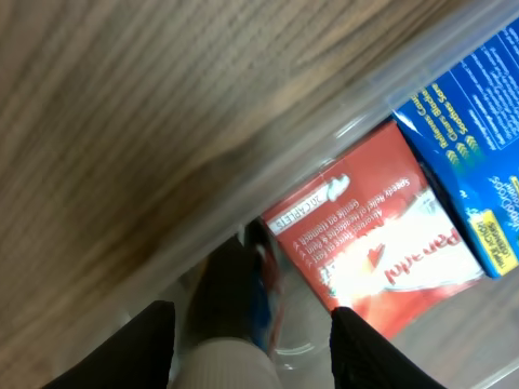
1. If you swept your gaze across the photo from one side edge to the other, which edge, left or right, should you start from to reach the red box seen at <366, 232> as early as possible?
right
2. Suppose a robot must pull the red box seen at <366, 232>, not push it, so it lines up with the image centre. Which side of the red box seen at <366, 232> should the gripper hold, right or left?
left
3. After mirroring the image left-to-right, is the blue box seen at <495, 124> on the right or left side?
left
